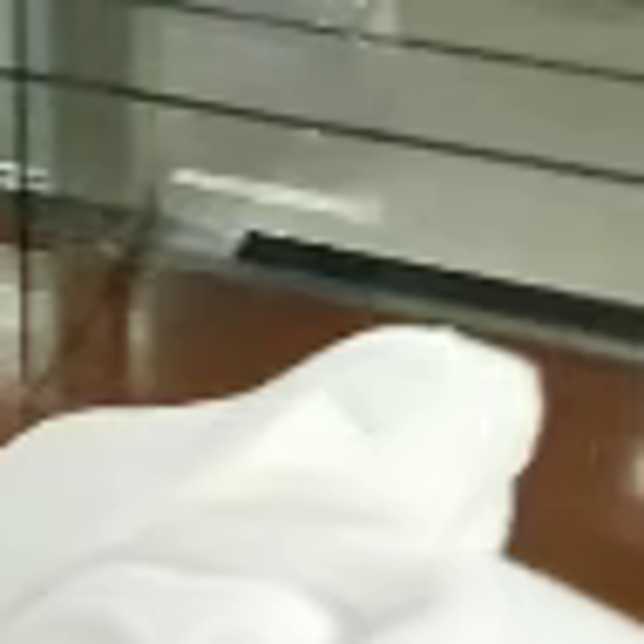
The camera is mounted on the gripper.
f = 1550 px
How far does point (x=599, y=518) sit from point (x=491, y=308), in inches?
~22.7 in
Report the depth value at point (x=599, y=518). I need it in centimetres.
~234.8 cm
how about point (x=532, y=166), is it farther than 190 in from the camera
nope
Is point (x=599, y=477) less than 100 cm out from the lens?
nope
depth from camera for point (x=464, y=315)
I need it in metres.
~2.811 m
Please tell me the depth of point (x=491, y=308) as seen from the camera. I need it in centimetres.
~281.7 cm
